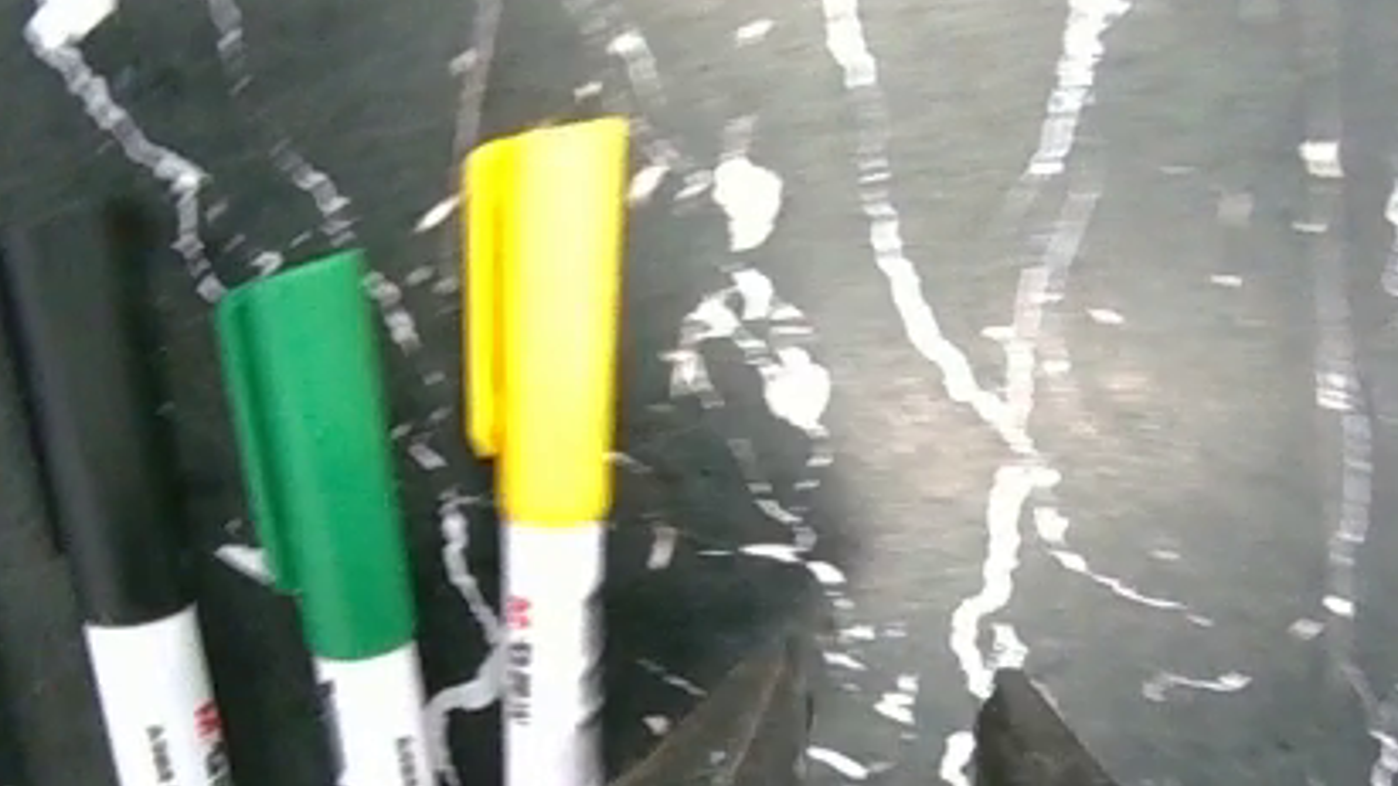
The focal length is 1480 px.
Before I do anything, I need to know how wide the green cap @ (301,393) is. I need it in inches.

About 0.5 in.

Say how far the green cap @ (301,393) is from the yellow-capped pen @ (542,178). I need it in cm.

I'd say 3.2 cm.

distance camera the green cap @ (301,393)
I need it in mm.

About 143 mm from the camera.

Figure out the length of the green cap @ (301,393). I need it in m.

0.040 m or so.

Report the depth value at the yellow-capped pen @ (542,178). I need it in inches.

The camera is 5.5 in from the yellow-capped pen @ (542,178).

